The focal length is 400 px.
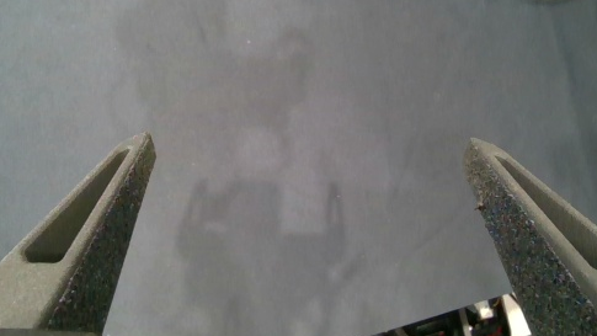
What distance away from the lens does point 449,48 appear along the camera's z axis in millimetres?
349

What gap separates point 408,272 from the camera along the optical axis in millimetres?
344

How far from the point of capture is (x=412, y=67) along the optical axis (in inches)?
13.54

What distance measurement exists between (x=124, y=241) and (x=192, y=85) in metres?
0.236

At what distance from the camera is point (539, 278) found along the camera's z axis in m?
0.092

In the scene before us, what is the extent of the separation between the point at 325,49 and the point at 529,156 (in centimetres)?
20.2

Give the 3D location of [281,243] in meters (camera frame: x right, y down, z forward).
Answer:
(-0.015, 0.061, 0.329)

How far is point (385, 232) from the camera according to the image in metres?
0.341

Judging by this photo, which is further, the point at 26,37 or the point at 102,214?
the point at 26,37

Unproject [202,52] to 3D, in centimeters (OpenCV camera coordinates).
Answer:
(-7.8, -9.4, 31.8)

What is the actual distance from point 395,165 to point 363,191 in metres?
0.035

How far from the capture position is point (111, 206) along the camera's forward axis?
0.298ft

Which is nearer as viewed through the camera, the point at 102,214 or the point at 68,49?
the point at 102,214

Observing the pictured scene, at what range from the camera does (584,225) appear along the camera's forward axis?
9.4 cm

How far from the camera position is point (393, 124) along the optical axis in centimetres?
34.2

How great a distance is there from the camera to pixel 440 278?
0.348m

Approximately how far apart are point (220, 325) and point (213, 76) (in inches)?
7.94

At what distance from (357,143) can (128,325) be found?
236 millimetres

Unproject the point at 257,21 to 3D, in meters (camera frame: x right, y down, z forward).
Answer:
(-0.034, -0.121, 0.324)

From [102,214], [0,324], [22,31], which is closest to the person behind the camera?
[0,324]

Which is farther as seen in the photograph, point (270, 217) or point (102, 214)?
point (270, 217)

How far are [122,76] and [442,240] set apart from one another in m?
0.297

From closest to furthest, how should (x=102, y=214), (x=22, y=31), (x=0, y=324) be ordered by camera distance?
(x=0, y=324) → (x=102, y=214) → (x=22, y=31)
